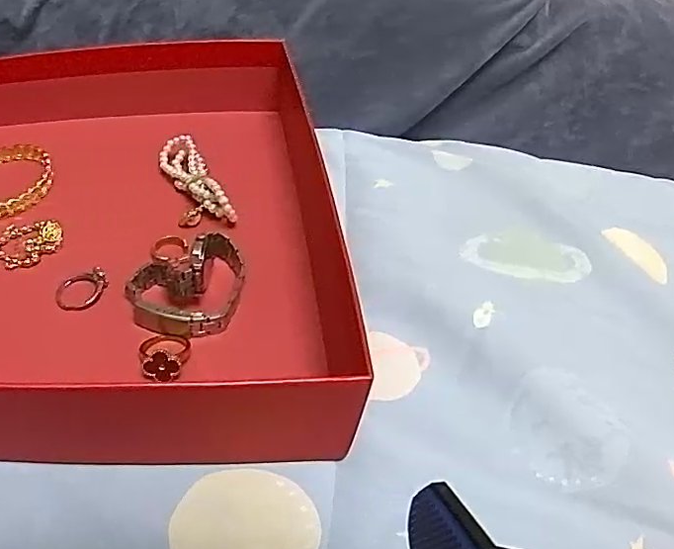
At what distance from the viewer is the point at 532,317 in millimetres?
267

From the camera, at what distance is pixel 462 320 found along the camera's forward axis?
25.9 cm

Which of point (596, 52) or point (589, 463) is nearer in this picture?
point (589, 463)

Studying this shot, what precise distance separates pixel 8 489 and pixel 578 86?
2.694 feet

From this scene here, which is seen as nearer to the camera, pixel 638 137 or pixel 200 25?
pixel 200 25

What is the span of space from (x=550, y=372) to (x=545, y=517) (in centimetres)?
6.4

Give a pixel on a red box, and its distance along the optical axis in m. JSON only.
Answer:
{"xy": [66, 431], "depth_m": 0.176}

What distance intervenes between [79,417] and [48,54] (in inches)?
9.64

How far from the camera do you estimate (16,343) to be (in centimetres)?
22.5

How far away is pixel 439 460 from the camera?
21.6cm

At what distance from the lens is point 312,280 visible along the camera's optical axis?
271 mm

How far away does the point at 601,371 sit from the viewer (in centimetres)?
25.2

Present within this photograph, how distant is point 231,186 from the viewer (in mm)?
313

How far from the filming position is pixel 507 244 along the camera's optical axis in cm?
30.1

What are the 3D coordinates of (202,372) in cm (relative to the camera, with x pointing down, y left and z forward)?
(3.8, 5.2, 22.9)

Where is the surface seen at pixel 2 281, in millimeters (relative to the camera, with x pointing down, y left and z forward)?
(2, 151, 248)

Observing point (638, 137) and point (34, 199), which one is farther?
point (638, 137)

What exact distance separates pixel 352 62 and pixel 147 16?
0.267 metres
